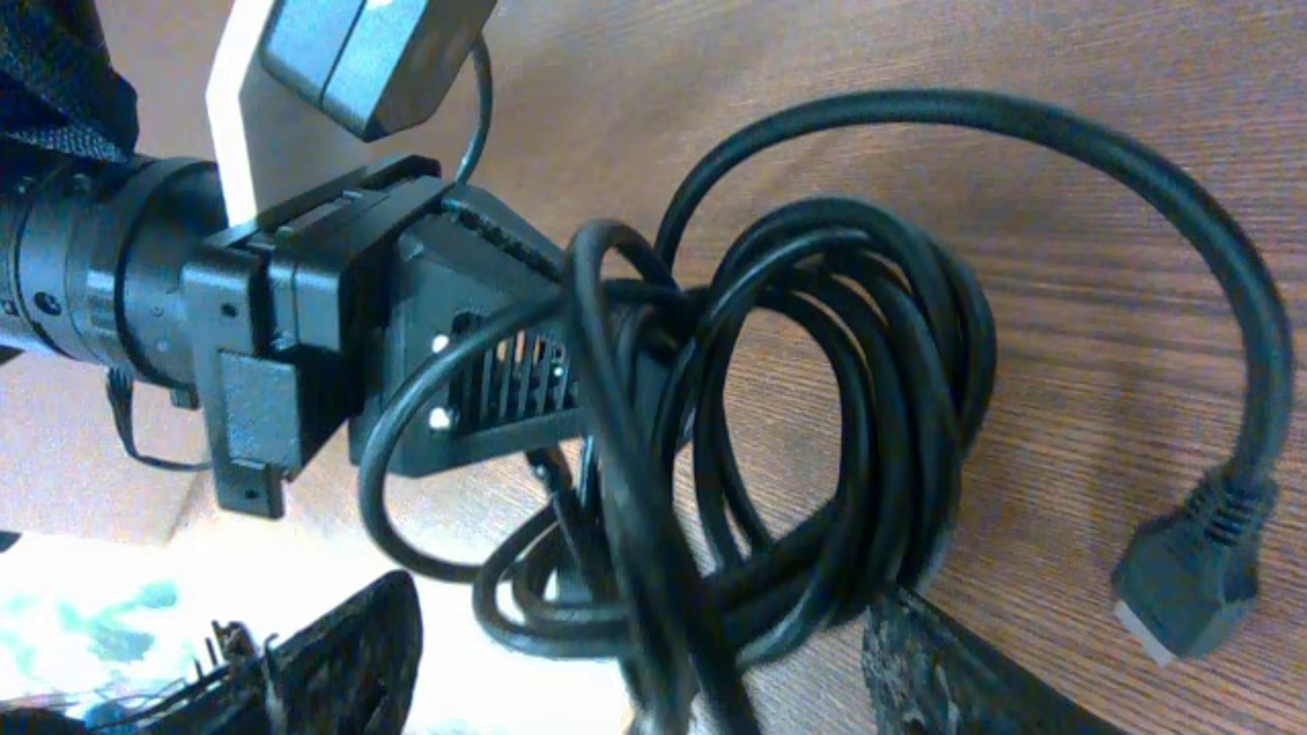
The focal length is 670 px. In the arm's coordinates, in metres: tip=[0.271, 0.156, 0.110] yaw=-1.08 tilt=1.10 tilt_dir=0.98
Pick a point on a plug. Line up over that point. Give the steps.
Plug: pixel (1187, 570)
Spot straight below the gripper: (760, 627)
Error right in the image ≈ 0.055 m
Error up in the image ≈ 0.015 m
Image right, in the arm's axes = (cos(yaw), sin(yaw)) = (cos(-1.08), sin(-1.08)) = (0.471, -0.882)
Image up, in the arm's axes = (-sin(yaw), cos(yaw)) = (0.882, 0.471)
Move = error right · image right + error up · image up = 0.055 · (0.471, -0.882) + 0.015 · (0.882, 0.471) = (0.039, -0.041) m
New position = tip + move = (0.271, 0.156) + (0.039, -0.041) = (0.310, 0.115) m
Distance to move = √(0.039² + (-0.041)²) = 0.057 m
Already lined up (within 0.02 m)? 0.057 ≥ 0.02, so no
